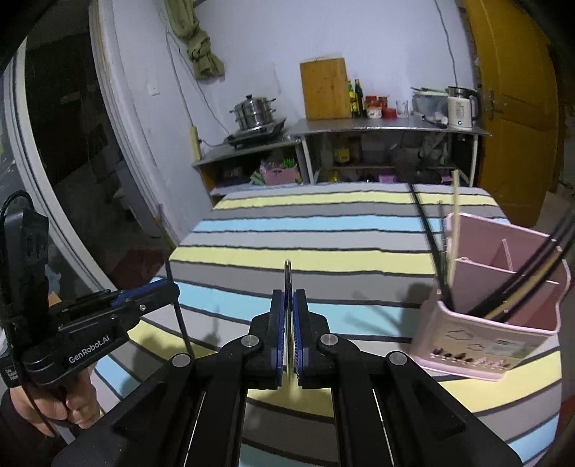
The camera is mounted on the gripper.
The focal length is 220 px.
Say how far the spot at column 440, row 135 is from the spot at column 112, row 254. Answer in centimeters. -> 341.8cm
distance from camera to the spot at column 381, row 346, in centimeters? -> 21.9cm
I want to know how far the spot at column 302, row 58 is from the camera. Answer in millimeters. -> 1120mm
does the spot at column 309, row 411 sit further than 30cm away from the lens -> No
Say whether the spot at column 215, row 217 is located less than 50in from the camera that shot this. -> Yes
